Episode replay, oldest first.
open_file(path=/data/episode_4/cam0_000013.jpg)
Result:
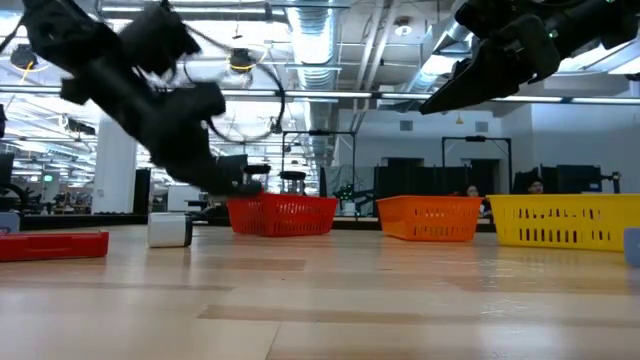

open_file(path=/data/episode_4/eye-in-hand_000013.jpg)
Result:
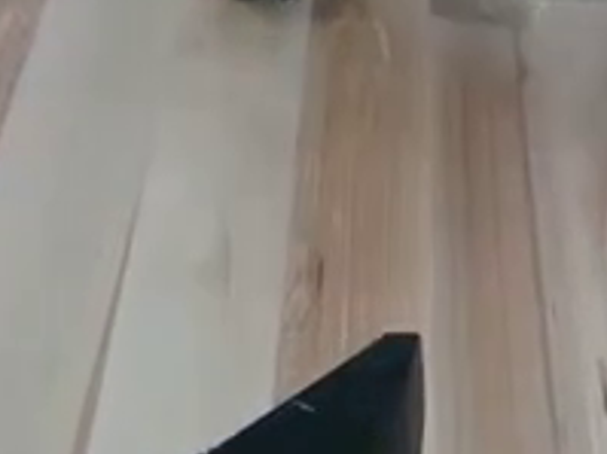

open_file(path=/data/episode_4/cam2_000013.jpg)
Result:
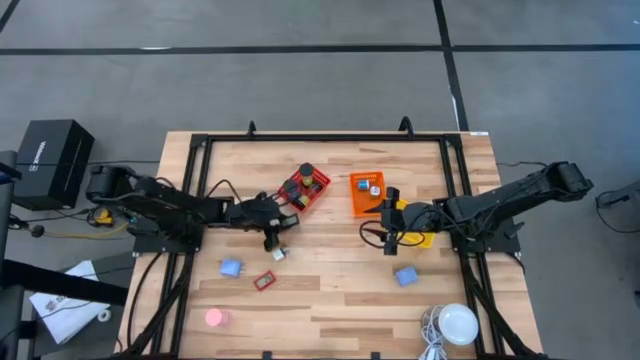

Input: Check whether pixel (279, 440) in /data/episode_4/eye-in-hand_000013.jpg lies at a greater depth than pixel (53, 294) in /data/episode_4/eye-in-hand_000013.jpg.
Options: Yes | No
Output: No
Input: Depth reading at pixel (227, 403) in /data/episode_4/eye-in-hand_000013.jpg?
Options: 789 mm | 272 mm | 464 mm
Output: 272 mm
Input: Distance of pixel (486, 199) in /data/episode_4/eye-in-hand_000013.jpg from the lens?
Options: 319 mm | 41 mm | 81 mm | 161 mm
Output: 319 mm
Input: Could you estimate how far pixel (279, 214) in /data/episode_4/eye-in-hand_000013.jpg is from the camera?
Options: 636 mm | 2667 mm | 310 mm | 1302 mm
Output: 310 mm
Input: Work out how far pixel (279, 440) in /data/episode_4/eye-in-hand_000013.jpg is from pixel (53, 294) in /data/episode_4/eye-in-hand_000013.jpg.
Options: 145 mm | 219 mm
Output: 219 mm
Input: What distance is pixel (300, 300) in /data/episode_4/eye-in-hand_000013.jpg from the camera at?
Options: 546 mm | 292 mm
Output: 292 mm
